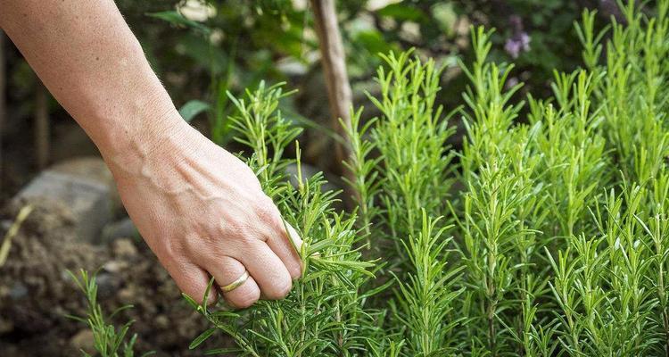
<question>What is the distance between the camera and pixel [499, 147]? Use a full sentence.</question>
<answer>Seen from the camera, pixel [499, 147] lies at a depth of 982 millimetres.</answer>
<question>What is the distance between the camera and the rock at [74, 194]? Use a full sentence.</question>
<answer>Seen from the camera, the rock at [74, 194] lies at a depth of 1760 millimetres.</answer>
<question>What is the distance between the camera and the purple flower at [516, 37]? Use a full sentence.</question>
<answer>Seen from the camera, the purple flower at [516, 37] lies at a depth of 1369 millimetres.</answer>
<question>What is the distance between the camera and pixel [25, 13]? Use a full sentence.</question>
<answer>Seen from the camera, pixel [25, 13] lies at a depth of 886 millimetres.</answer>
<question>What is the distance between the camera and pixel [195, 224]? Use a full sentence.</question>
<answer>Seen from the camera, pixel [195, 224] lies at a depth of 883 millimetres.</answer>
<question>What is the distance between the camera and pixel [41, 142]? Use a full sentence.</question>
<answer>Seen from the camera, pixel [41, 142] lies at a depth of 2020 millimetres.</answer>
